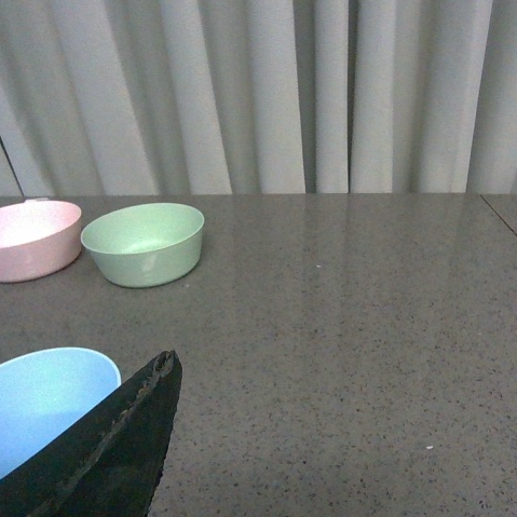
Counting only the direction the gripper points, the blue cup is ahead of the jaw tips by 0.08 m.
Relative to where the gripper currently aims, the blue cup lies 0.16 m left and 0.10 m down.
